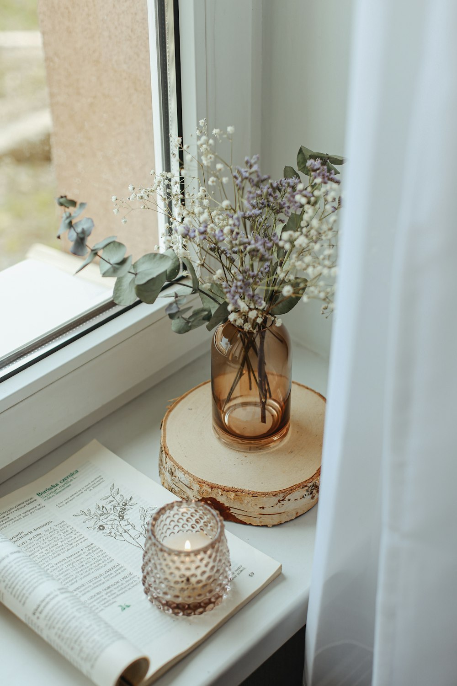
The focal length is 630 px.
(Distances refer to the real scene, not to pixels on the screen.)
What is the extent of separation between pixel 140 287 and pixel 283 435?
0.33 metres

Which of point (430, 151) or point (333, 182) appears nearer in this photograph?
point (430, 151)

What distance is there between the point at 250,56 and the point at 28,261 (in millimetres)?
490

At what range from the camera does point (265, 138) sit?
3.62ft

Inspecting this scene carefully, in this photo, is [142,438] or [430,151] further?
[142,438]

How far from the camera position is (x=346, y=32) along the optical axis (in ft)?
3.02

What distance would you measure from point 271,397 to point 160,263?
0.88 feet

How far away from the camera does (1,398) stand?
0.89m

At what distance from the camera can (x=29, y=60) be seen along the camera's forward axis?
939 millimetres

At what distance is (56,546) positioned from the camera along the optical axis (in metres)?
0.85

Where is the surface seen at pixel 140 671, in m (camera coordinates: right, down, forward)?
(-0.09, 0.35, 0.68)

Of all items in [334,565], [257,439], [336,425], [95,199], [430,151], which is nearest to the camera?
[430,151]

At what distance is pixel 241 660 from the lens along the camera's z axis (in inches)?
29.1

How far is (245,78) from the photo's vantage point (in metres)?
1.02

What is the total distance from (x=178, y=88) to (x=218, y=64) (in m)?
0.07

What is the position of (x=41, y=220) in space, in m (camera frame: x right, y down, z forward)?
(-0.31, -0.20, 1.05)

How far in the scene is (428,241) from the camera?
501mm

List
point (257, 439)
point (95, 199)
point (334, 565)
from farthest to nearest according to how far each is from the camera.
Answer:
point (95, 199)
point (257, 439)
point (334, 565)

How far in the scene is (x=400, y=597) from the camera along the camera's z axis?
0.64 meters

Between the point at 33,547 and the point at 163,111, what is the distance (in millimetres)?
681

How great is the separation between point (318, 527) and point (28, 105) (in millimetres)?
744

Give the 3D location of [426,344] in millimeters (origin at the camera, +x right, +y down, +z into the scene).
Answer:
(168, 1, 539)

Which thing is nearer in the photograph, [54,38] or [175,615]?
[175,615]
